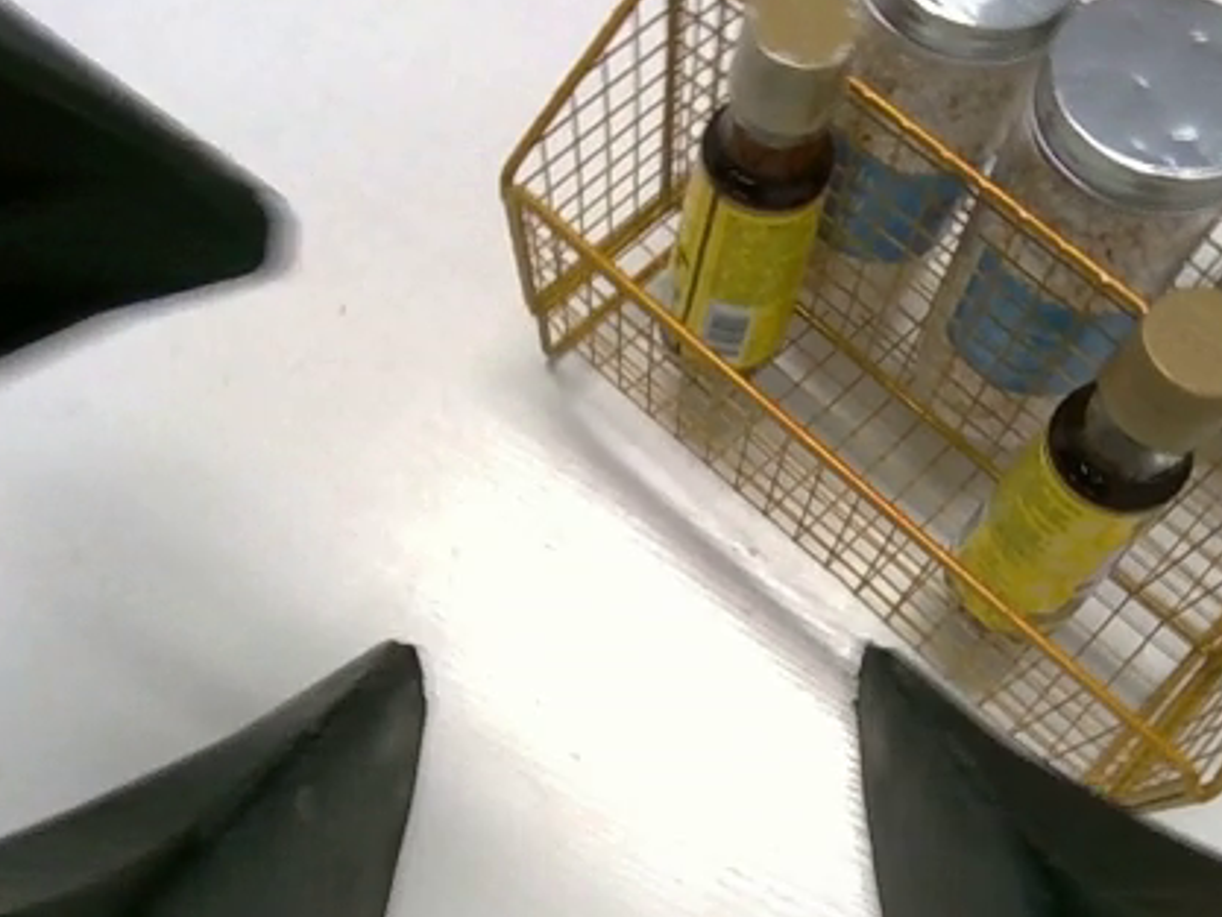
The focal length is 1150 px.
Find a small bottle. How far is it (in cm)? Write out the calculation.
Position in the image: (1112, 461)
Edge pixels: (1064, 399), (1173, 497)
Span in the image = sqrt((1173 - 1064)**2 + (497 - 399)**2) = 147 px
Actual span ~ 3.5 cm
Depth = focal length * actual span / span in the image = 1150 * 3.5 / 147 = 27.4 cm
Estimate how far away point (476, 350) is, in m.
0.449
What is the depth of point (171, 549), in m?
0.422
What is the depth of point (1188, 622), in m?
0.412
